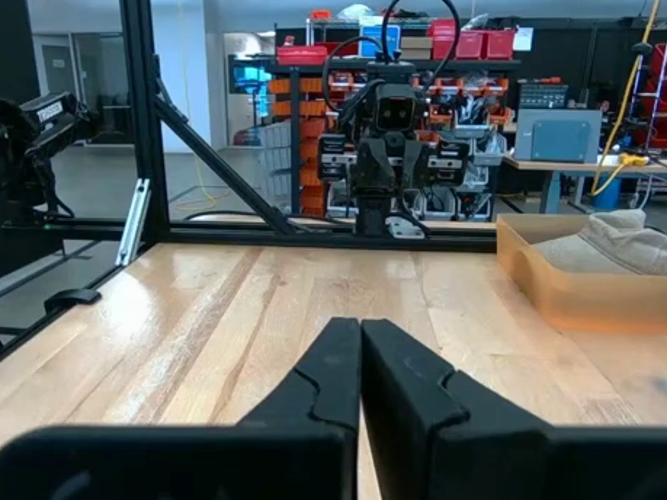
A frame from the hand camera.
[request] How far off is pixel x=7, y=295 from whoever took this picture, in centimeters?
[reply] 249.7
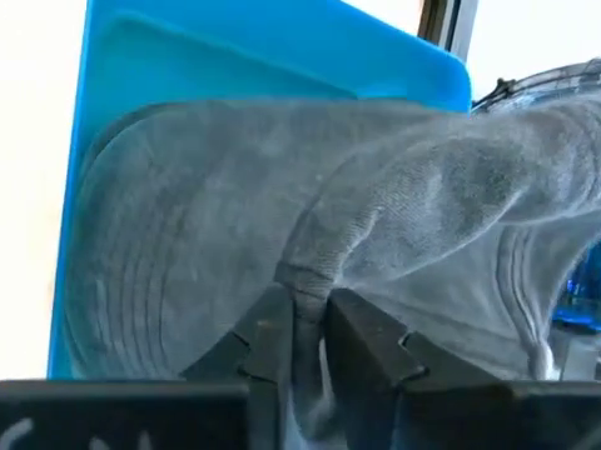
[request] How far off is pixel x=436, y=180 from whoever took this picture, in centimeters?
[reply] 10.5
